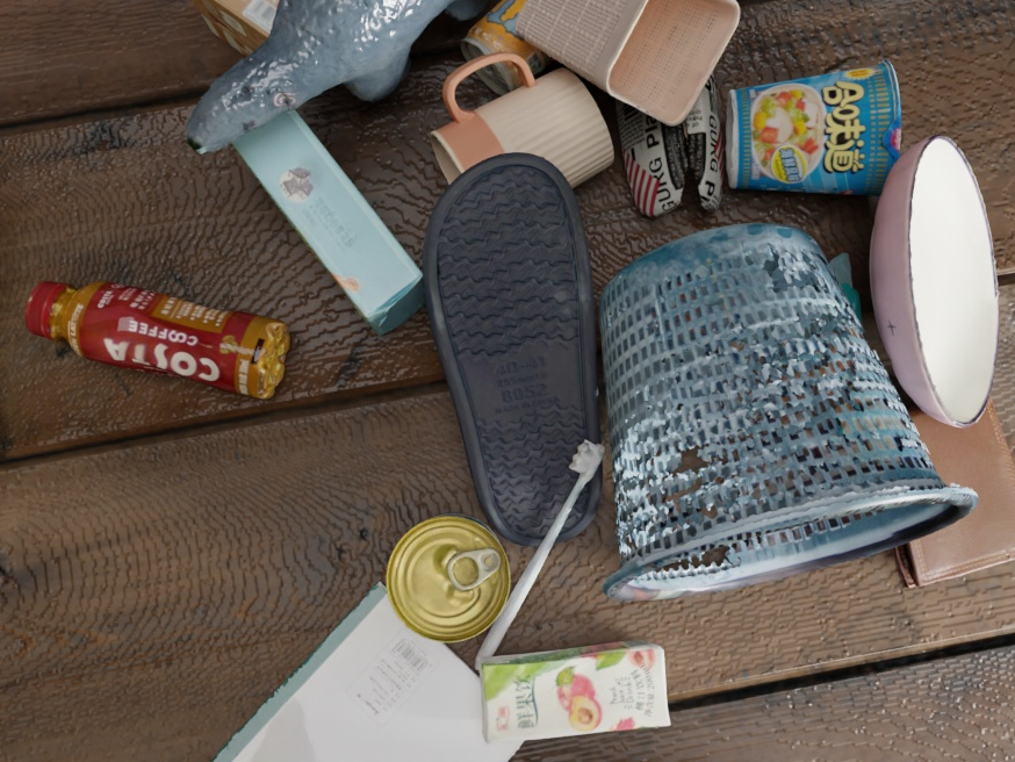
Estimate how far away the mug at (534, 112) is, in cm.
74.8
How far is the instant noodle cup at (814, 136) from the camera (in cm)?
75.5
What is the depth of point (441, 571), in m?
0.658
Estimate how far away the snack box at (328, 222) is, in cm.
75.1
